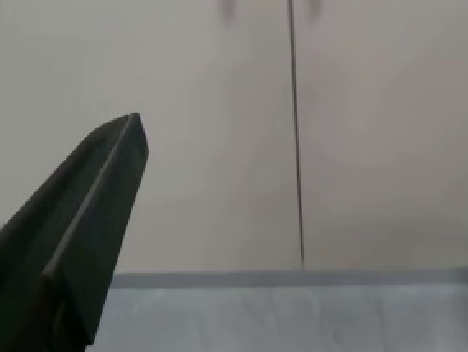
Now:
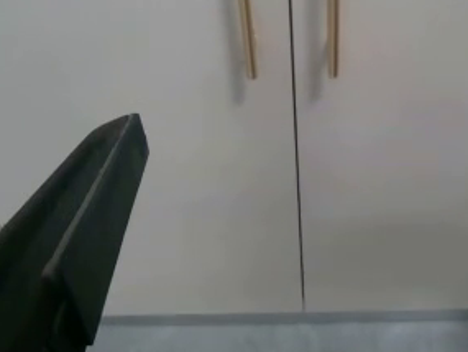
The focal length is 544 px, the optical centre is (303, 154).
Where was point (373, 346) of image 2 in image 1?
[377, 309]
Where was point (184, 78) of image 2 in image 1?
out of view
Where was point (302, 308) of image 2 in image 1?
[302, 268]
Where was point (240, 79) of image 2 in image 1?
out of view
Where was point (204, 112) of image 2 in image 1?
[191, 33]
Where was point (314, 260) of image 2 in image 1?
[314, 211]
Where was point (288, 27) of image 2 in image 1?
out of view
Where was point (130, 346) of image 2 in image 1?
[118, 309]
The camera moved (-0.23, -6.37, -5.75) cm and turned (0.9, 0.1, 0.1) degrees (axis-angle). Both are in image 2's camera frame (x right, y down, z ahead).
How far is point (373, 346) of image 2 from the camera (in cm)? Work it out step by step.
Match in image 1: (377, 309)
Lens distortion: small
Without the rotation = (377, 309) rotated by (-0.9, -0.1, -0.1) degrees = (377, 318)
Shift in y = 318 - 346 = -28 px
Pixels from centre = 318 - 154 = 164 px
Depth = (focal length * move down - pixels from centre * move ahead) / shift = (544 * (-6.37) - 164 * (-5.75)) / (-28) = (-3465.28 - (-943)) / (-28) = -2522.28 / (-28) = 90.1 cm
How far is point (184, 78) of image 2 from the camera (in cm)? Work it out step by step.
Match in image 1: out of view, so can't triangulate
Depth by eye: about 55.0 cm
